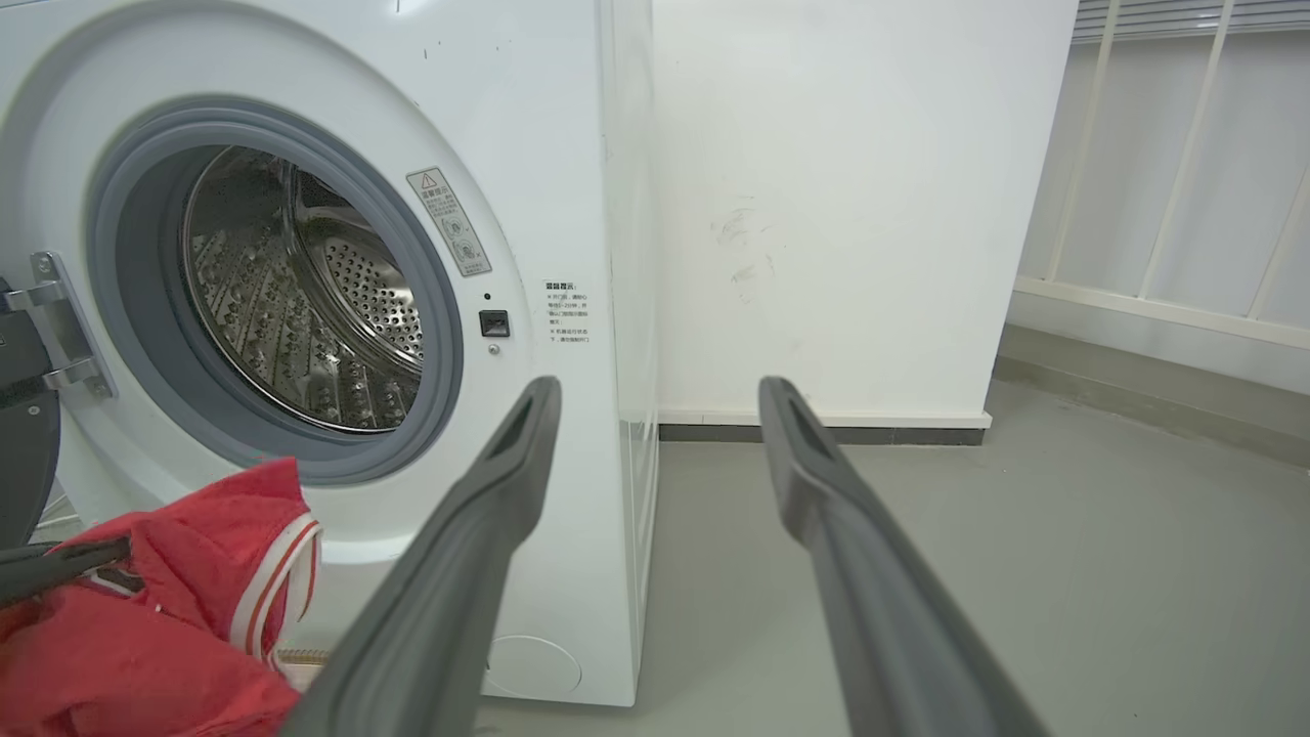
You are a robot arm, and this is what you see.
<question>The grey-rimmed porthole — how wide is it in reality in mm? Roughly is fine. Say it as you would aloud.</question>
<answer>Three hundred thirty-eight millimetres.</answer>
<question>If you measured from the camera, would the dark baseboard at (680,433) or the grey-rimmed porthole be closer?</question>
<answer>The grey-rimmed porthole.</answer>
